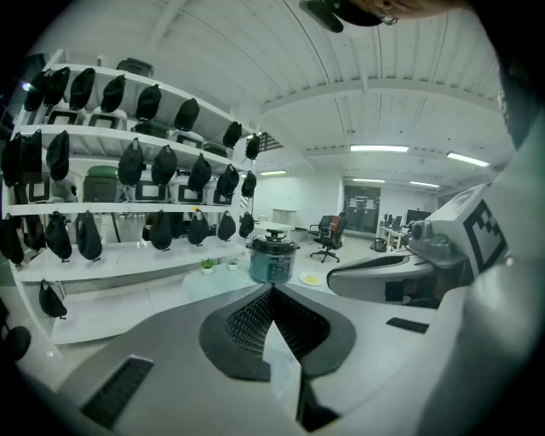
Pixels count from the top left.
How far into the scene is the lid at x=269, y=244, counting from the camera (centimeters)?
61.8 cm.
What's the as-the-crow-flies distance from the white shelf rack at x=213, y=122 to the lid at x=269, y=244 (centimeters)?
127.3 cm.
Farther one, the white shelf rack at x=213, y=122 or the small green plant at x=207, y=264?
The white shelf rack.
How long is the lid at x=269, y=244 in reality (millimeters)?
218 mm.
